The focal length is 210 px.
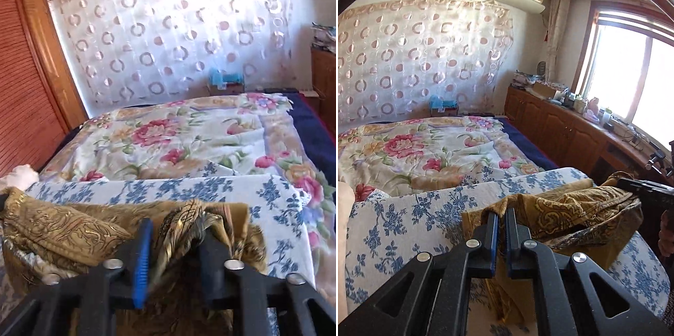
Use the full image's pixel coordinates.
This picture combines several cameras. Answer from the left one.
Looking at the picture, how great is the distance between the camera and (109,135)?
1181 millimetres

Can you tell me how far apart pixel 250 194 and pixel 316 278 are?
1.053 ft

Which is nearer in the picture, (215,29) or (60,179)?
(60,179)

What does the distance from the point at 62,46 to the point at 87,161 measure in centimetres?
159.6

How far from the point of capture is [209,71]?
172.4cm

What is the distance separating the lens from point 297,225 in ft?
0.69

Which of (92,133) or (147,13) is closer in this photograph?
(92,133)

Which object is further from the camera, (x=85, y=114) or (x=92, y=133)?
(x=85, y=114)

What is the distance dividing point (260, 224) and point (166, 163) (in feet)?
2.02

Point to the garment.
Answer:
[67,225]

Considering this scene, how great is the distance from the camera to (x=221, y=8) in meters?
1.32

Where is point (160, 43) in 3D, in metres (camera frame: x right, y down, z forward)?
(-0.072, -1.114, 1.633)

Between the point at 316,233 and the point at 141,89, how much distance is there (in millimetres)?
1906

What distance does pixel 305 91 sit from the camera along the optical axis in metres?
1.52

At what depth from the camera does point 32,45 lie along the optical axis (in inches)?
36.05

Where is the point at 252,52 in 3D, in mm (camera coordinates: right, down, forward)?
(725, -1008, 1507)

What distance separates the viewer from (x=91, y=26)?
1569mm

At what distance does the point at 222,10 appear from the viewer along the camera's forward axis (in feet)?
4.36
